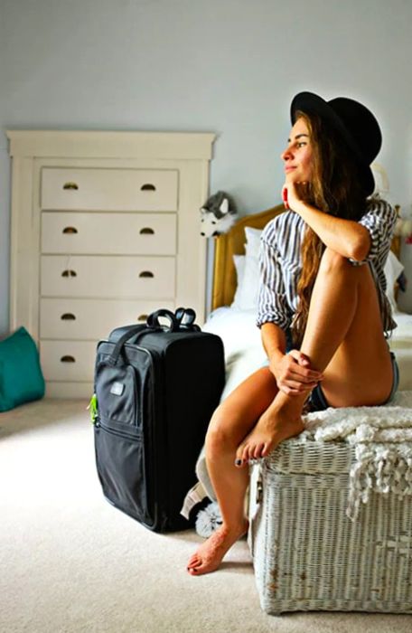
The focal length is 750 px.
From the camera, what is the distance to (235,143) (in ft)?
13.2

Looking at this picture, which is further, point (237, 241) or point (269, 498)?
point (237, 241)

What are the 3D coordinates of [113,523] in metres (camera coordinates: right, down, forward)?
(-0.26, 0.58, 2.10)

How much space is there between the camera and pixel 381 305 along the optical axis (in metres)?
1.79

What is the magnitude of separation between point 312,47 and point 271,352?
2717 millimetres

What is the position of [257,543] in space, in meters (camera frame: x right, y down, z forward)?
(0.12, 0.51, 1.67)

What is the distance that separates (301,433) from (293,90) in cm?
285

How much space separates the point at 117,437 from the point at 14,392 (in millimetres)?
1733

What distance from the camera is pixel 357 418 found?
1550 millimetres

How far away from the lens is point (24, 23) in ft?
13.2

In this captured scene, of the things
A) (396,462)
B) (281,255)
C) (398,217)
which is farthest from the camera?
(398,217)

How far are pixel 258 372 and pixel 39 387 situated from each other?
2341 mm

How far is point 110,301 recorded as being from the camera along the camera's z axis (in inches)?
159

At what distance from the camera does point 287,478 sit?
60.7 inches

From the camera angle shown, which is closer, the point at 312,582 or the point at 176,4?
the point at 312,582

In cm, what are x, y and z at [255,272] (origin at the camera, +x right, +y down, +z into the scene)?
(24, -22, 371)

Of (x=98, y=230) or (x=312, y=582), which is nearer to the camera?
(x=312, y=582)

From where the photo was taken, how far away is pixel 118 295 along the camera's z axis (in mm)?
4043

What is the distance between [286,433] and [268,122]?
279 cm

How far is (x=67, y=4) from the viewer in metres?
4.01

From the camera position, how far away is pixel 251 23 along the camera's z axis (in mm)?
3992

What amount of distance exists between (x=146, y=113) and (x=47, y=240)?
0.87m

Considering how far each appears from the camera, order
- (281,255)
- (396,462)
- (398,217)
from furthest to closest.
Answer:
(398,217)
(281,255)
(396,462)
